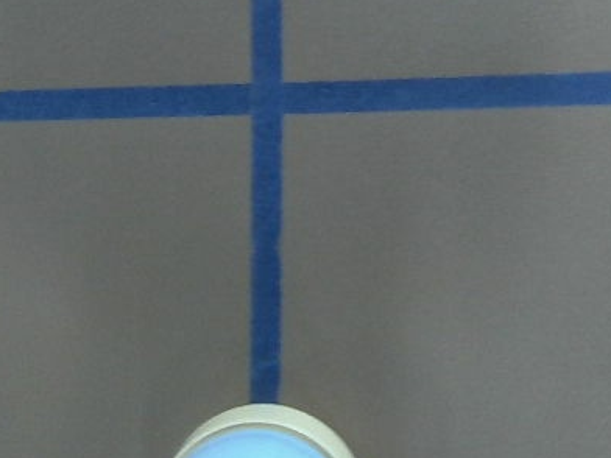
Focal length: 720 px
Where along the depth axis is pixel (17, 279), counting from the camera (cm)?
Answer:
approximately 23.6 cm
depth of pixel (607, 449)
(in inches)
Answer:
approximately 8.7 in
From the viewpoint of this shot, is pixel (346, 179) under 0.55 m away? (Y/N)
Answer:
Y
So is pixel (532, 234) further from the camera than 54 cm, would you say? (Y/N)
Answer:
N
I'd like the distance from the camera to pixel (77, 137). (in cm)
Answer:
approximately 23.1 cm
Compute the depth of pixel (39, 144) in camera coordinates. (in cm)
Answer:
approximately 23.2 cm
